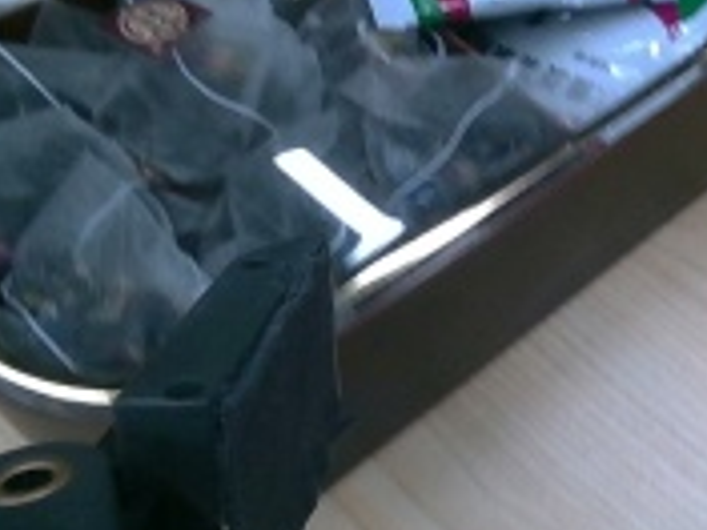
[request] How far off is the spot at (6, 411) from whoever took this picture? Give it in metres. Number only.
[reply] 0.16
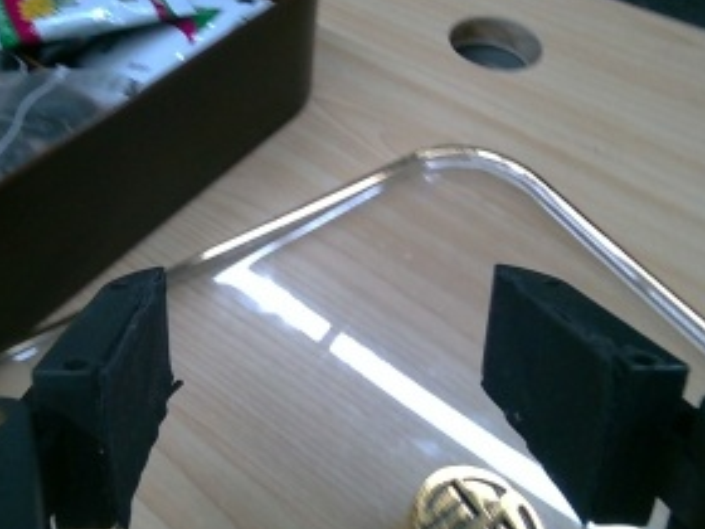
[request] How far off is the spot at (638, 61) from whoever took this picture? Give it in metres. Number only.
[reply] 0.31
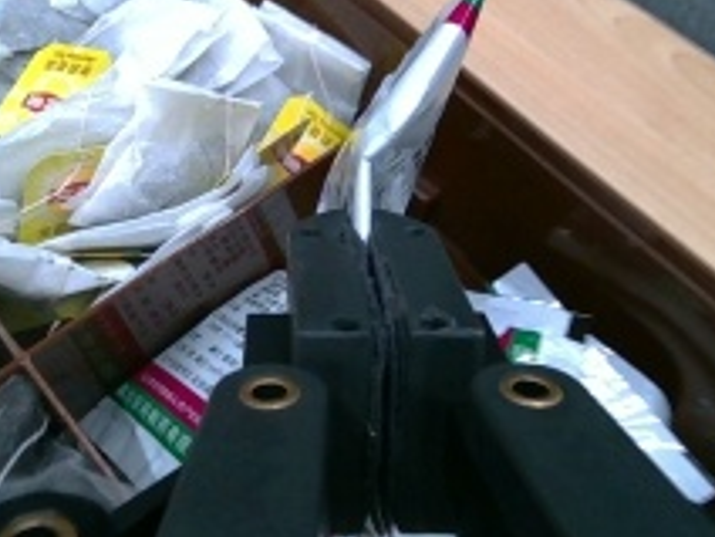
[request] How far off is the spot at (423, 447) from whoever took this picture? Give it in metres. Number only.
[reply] 0.08
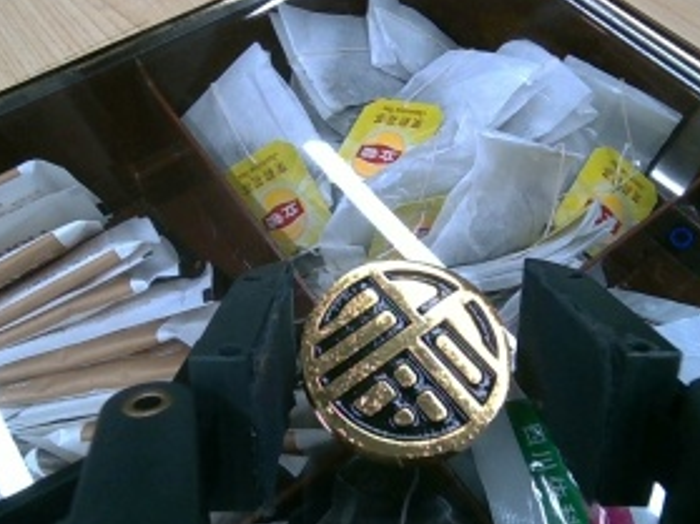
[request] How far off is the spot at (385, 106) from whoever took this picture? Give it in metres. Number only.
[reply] 0.16
